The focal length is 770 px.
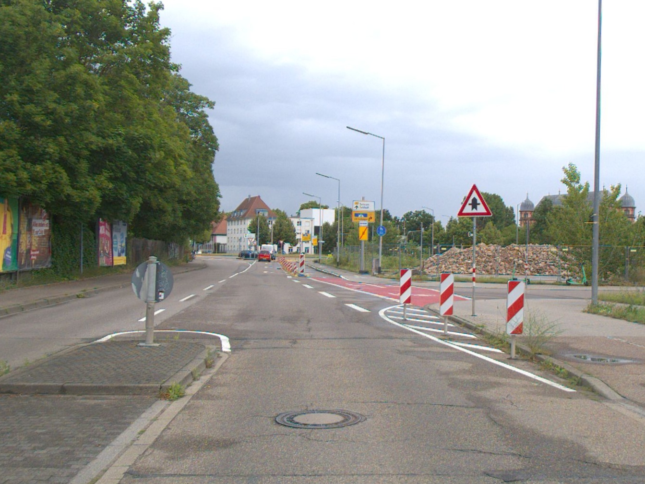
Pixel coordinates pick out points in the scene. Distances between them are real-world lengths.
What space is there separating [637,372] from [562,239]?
34.5m

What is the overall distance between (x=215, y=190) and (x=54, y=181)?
119ft

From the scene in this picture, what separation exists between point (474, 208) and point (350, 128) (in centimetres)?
3069

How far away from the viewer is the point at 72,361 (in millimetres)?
9624

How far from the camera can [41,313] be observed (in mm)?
18558

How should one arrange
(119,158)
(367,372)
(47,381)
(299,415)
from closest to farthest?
(299,415)
(47,381)
(367,372)
(119,158)

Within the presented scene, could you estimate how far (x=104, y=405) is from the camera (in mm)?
7662

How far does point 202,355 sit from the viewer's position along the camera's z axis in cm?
1057

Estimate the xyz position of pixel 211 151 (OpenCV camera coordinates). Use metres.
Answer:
(-9.07, -7.01, 63.78)

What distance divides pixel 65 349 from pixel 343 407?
5830 millimetres

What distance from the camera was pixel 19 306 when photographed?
747 inches

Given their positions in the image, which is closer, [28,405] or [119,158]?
[28,405]

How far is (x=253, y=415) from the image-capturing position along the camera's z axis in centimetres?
712

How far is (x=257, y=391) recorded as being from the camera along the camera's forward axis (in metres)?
8.33

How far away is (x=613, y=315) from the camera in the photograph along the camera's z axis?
18044 mm

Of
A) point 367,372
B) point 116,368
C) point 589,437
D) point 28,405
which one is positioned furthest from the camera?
point 367,372

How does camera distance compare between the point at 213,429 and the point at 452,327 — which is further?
the point at 452,327

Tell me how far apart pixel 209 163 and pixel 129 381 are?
5508 cm

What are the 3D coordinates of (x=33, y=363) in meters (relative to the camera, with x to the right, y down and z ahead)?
(-3.73, 1.49, 10.19)

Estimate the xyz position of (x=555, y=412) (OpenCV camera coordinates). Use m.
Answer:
(2.18, 1.52, 7.15)

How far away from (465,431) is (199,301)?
52.9 feet

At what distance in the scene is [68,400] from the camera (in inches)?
312
